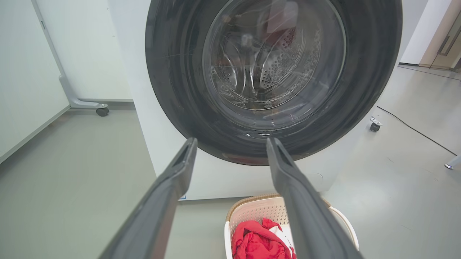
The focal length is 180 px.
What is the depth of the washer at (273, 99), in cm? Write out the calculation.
Real size ≈ 55.5 cm
Endpoints: (134, 99), (376, 99)
Size in the image = 376 − 134 = 242 px
Distance from the camera = focal length × real size / size in the image = 180 × 55.5 / 242 = 41.3 cm
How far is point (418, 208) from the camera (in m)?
0.69
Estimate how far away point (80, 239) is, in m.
0.49
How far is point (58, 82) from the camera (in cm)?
81.0
